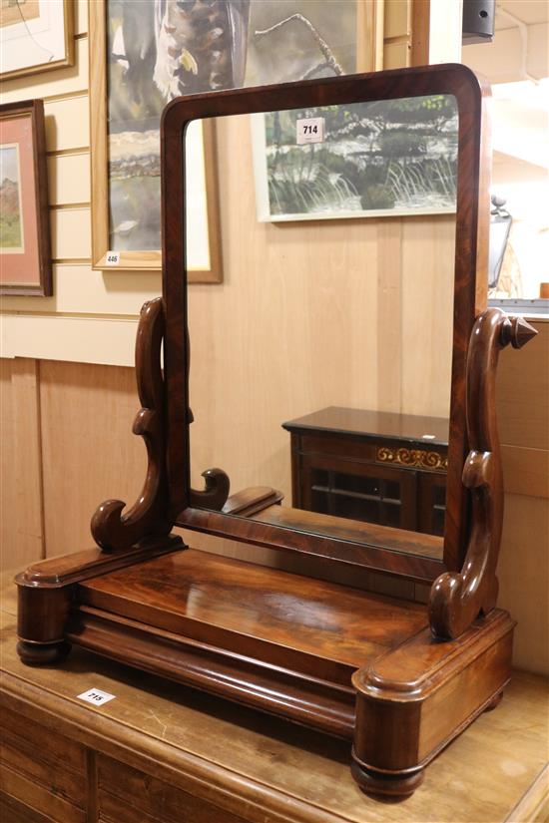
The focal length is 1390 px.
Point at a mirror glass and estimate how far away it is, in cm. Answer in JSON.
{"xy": [329, 318], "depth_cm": 188.0}
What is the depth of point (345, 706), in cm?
160.3
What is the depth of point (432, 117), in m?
1.71
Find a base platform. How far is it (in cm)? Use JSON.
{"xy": [277, 646], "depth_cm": 166.0}
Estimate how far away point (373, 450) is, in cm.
183.5
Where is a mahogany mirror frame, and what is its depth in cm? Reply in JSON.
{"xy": [464, 303], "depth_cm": 167.7}
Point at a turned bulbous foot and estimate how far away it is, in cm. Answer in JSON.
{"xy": [386, 781], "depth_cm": 154.3}
